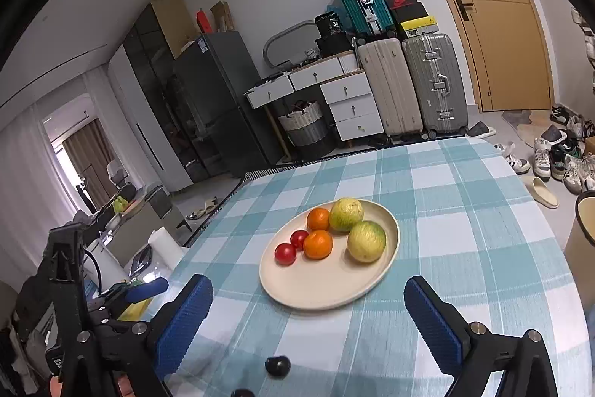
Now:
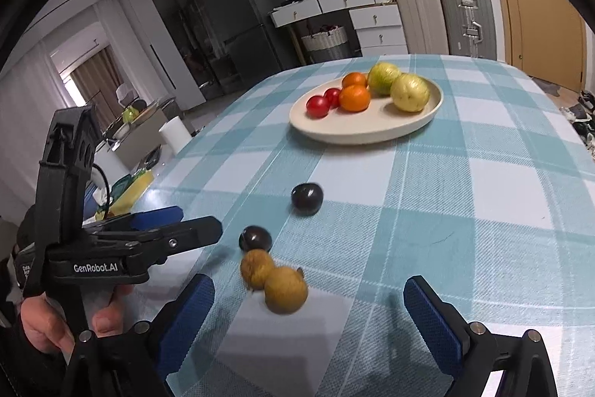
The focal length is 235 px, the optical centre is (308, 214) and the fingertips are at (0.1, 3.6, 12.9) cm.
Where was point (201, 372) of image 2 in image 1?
out of view
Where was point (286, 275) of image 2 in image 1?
out of view
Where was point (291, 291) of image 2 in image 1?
out of view
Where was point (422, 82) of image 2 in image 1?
[377, 232]
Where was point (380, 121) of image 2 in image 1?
[341, 272]
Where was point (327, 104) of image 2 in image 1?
[293, 251]
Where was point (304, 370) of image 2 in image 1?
out of view
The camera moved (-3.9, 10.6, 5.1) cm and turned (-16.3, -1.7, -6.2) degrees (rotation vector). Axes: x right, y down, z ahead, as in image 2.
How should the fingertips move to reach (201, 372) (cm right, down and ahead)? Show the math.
In image 1: out of view, so can't triangulate
Estimated depth ≈ 13.1 cm
Right of the camera ≈ -7.9 cm
Down from the camera ≈ 11.7 cm
Offset = (right, down, depth) - fingertips = (-7.9, 11.7, 13.1) - (0.1, 3.6, 12.9) = (-8.0, 8.1, 0.2) cm
Is that point where the fingertips would close? no
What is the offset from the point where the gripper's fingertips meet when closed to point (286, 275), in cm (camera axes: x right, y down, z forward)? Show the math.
In image 1: out of view, so can't triangulate
Estimated depth ≈ 14.1 cm
Right of the camera = (x - centre x) × depth / focal length = (286 - 308) × 14.1 / 235 = -1.3 cm
Down from the camera = (y - centre y) × depth / focal length = (275 - 214) × 14.1 / 235 = 3.7 cm
Offset = (right, down, depth) - fingertips = (-1.3, 3.7, 14.1) - (0.1, 3.6, 12.9) = (-1.4, 0.1, 1.2) cm
Is that point where the fingertips would close? maybe
